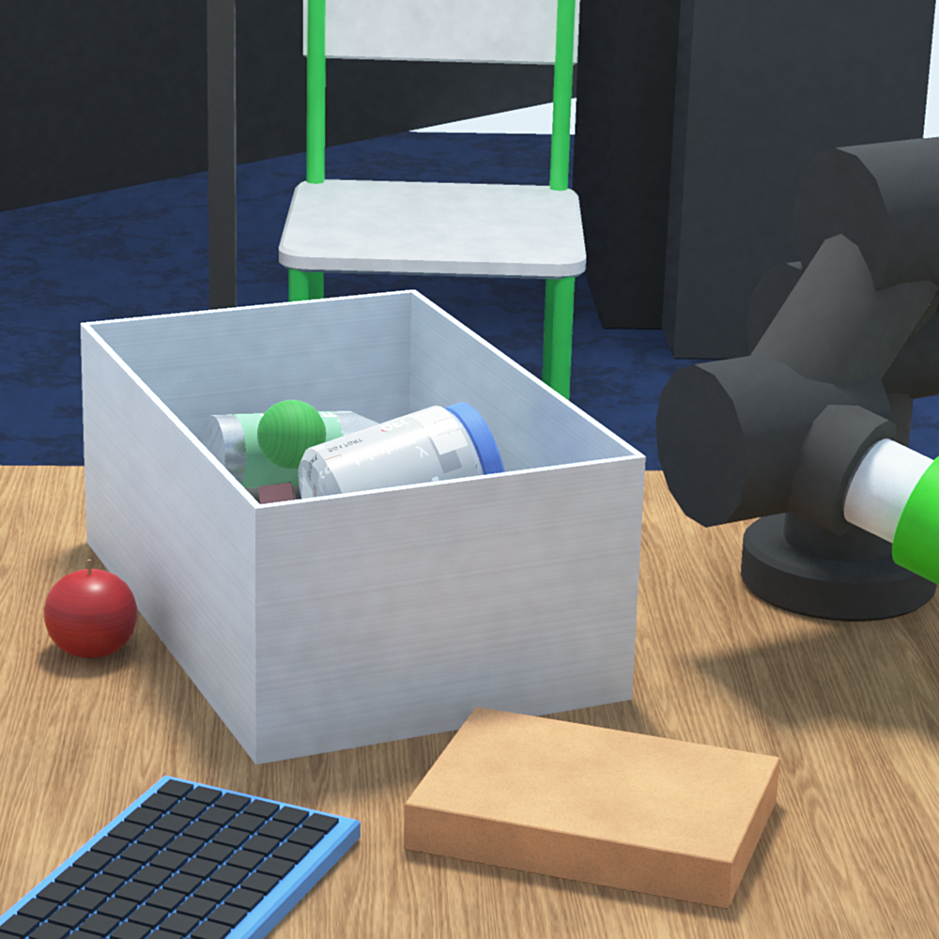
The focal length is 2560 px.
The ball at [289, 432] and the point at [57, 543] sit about 0.9 ft from each other.
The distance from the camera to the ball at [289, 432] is 5.6 ft.
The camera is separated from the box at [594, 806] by 4.8 ft.
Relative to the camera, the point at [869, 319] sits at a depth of 5.5 ft.
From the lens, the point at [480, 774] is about 4.9 ft away.
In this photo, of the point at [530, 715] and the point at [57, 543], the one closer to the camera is the point at [530, 715].
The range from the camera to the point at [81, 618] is 5.5 ft.
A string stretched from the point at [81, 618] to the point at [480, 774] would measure 1.1 ft.
